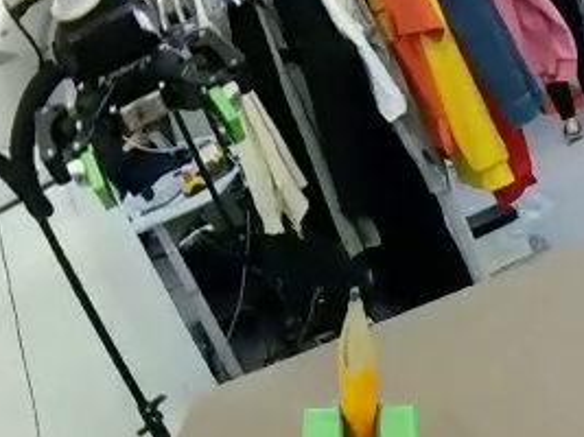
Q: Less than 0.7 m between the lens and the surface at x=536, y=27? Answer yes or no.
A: no
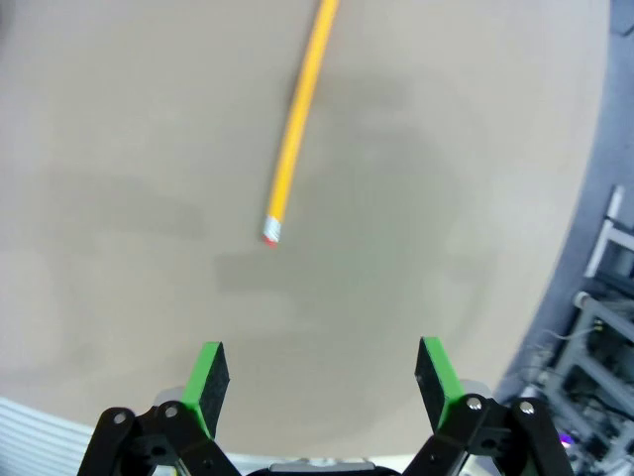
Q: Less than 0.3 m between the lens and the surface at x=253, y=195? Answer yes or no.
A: yes
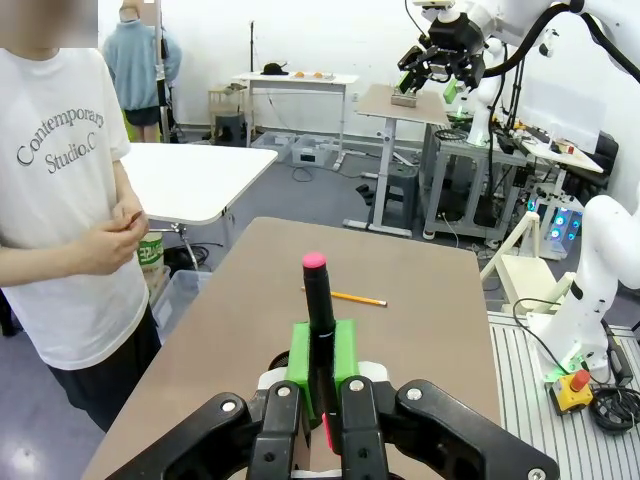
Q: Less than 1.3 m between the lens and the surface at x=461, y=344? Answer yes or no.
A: yes
